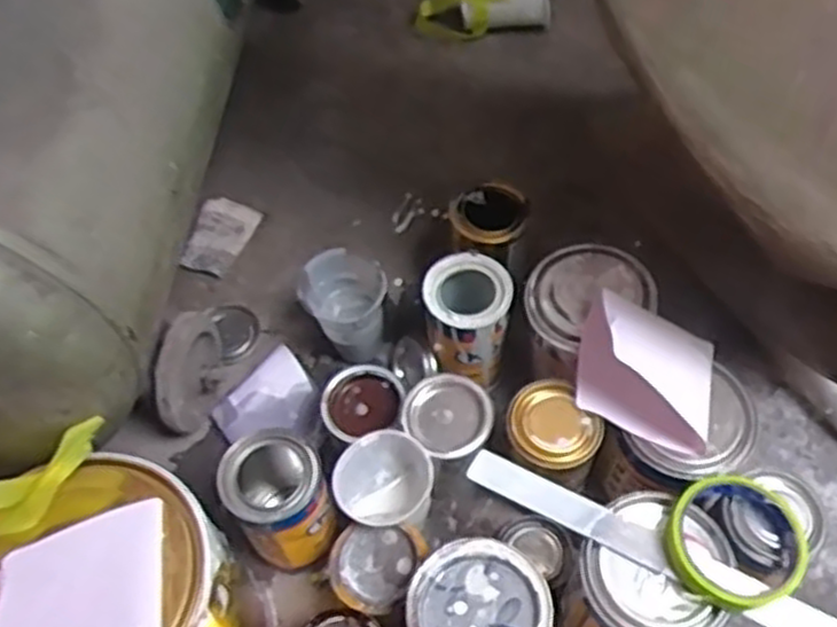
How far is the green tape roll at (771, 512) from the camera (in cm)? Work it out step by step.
Edge pixels: (662, 545), (809, 546)
True size ≈ 10.2 cm
Size in the image = √((809 - 662)² + (546 - 545)²) = 147 px
Focal length ≈ 820 px
Distance = focal length · true size / size in the image = 820 · 10.2 / 147 = 56.9 cm
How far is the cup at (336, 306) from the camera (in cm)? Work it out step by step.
Edge pixels: (345, 249), (346, 361)
True size ≈ 10.6 cm
Size in the image = √((346 - 345)² + (361 - 249)²) = 112 px
Distance = focal length · true size / size in the image = 820 · 10.6 / 112 = 77.6 cm
